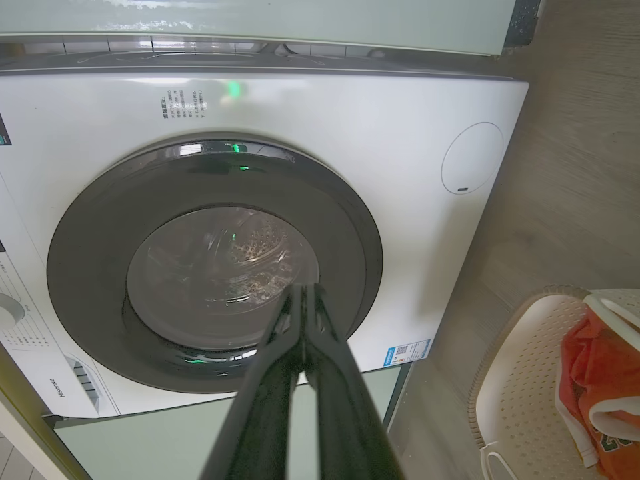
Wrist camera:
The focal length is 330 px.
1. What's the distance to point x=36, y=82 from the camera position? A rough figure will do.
About 32 centimetres from the camera.
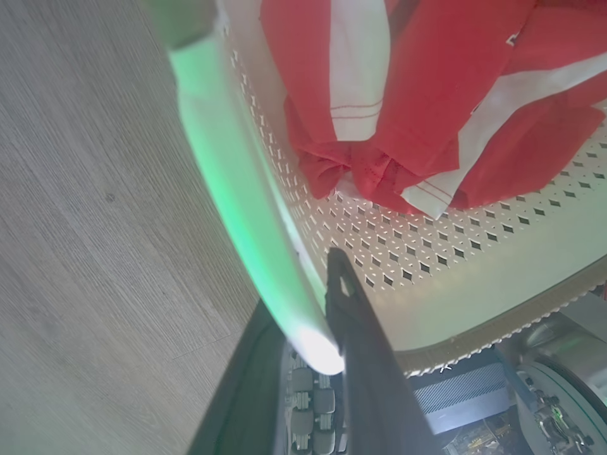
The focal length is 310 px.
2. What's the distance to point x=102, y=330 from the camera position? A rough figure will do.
About 43 centimetres from the camera.
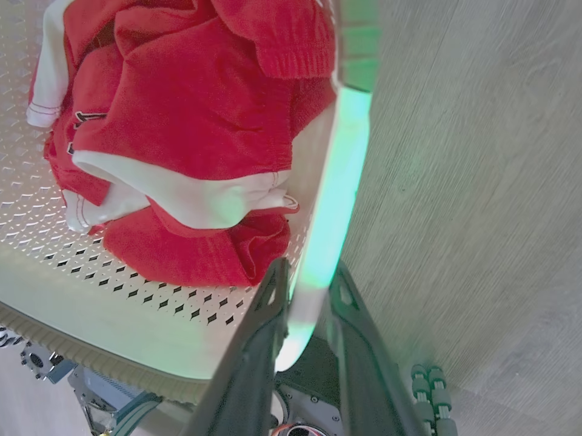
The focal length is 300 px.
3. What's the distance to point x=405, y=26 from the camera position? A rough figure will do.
About 32 centimetres from the camera.
